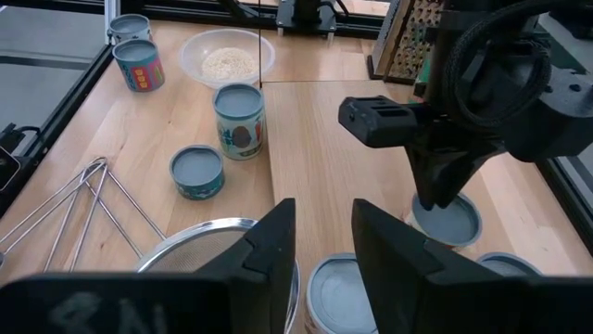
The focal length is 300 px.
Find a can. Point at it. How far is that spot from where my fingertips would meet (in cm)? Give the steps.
Where the fingertips would meet: at (324, 219), depth ≈ 10.9 cm
Can: at (134, 51), depth ≈ 47.3 cm
Forward = object depth − fingertip depth = 47.3 − 10.9 = 36.4 cm
Right of the fingertips ≈ -26.5 cm
Down from the fingertips ≈ -20.2 cm
Distance = √(forward² + right² + down²) = √(36.4² + (-26.5)² + (-20.2)²) = 49.3 cm
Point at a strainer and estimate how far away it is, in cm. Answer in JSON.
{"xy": [188, 250], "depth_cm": 31.6}
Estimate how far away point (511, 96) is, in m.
0.185
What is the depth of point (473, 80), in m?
0.207
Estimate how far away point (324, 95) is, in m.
0.457
